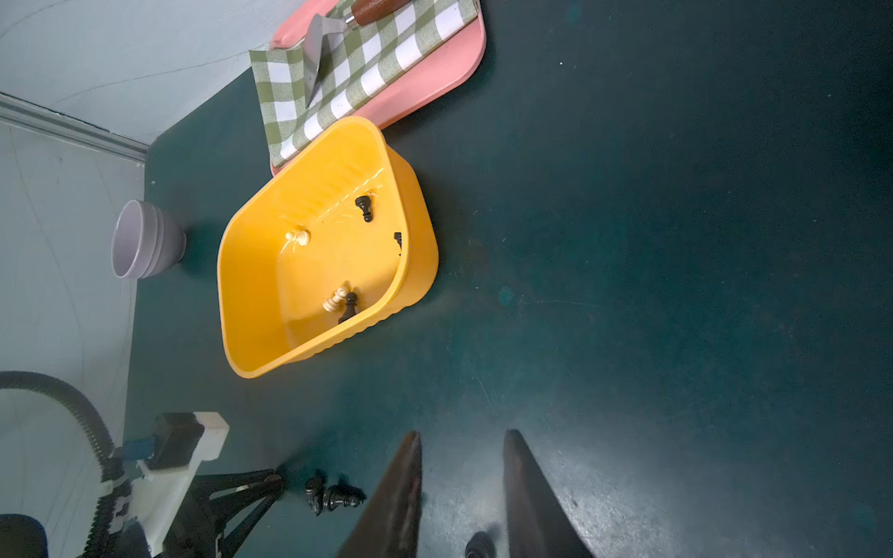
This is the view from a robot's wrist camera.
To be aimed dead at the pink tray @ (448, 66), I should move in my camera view up.
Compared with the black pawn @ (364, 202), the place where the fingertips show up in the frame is lower.
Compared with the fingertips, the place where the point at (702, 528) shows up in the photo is lower.
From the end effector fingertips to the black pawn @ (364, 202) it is 27.5 cm.
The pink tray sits 30.1 cm from the camera.
